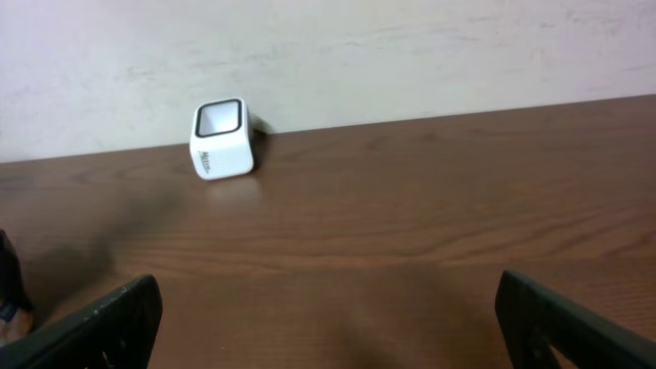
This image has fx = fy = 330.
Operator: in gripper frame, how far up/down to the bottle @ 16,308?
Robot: Down 15.5 cm.
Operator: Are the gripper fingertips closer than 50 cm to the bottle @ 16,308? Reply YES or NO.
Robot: YES.
